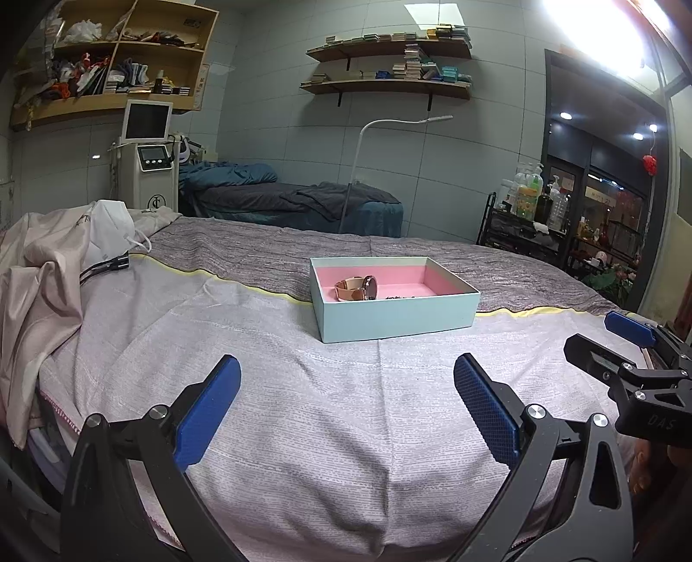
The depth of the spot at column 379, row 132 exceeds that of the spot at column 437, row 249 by 96.0 centimeters.
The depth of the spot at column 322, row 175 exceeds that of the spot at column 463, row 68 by 76.4 centimeters.
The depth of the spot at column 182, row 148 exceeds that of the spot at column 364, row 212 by 71.9 centimeters.
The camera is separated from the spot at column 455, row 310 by 30.0 centimeters.
